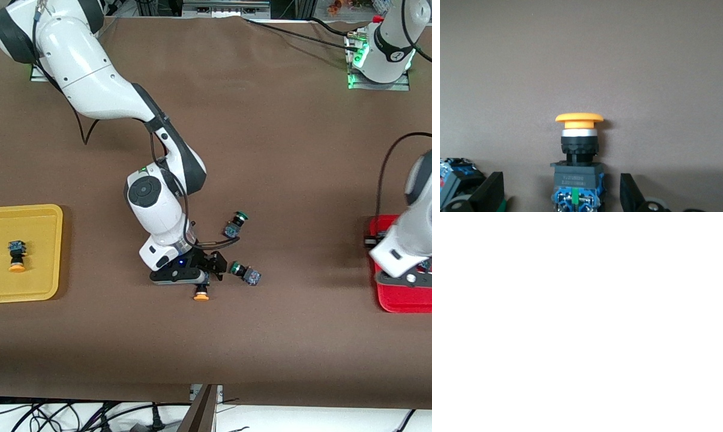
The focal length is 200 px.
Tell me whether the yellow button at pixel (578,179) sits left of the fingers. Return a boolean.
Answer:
false
